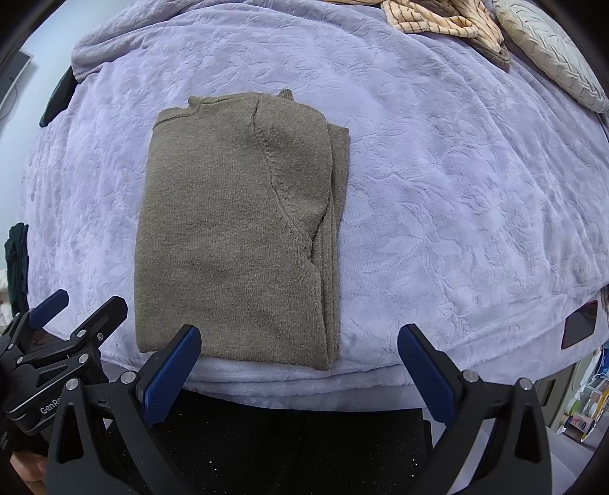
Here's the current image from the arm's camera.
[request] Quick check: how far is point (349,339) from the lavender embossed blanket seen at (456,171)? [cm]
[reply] 21.8
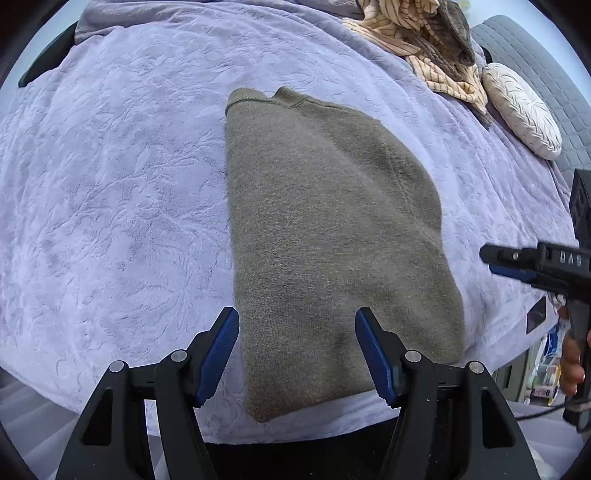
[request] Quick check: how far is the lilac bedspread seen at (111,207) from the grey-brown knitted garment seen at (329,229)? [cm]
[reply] 20.2
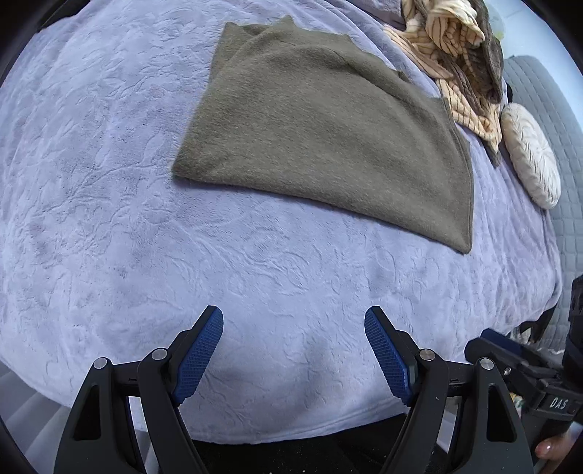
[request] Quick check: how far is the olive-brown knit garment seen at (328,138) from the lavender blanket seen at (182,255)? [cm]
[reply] 16.5
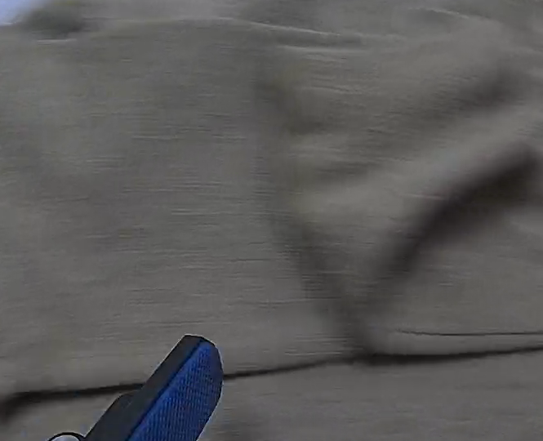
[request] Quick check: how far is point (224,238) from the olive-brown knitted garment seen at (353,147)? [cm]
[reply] 6.4
